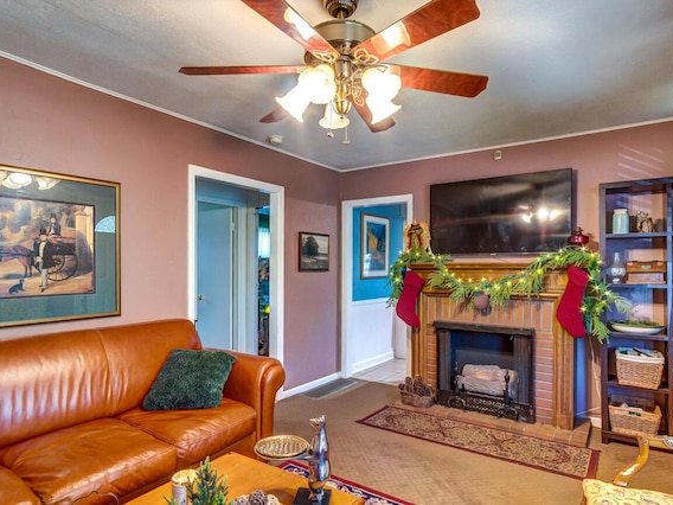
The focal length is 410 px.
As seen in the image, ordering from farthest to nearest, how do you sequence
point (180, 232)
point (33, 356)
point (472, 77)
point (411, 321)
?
point (411, 321) > point (180, 232) > point (33, 356) > point (472, 77)

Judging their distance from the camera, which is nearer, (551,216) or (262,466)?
(262,466)

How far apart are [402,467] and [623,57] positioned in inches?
107

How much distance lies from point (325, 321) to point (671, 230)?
3159 mm

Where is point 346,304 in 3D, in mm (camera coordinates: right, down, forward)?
(117, 596, 4777)

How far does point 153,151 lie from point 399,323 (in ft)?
13.2

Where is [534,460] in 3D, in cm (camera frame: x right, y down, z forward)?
(132, 138, 274)

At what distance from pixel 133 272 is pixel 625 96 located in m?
3.50

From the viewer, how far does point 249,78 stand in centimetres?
246

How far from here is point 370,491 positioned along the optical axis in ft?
7.78

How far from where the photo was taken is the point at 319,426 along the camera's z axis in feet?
4.82

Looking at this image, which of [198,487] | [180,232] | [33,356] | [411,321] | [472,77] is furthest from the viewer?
[411,321]

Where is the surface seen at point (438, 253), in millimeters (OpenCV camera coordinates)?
(1025, 6, 4122)

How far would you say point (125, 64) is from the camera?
233cm

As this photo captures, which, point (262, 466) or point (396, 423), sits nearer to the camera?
point (262, 466)

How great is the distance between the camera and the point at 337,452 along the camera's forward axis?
2.89 m

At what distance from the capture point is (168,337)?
283cm

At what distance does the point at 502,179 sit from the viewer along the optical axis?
12.4ft

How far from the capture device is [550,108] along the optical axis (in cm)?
293

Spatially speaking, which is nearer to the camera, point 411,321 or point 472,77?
point 472,77

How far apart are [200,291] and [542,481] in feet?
13.0

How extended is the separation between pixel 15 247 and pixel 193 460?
1.52 metres

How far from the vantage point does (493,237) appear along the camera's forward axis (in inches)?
150
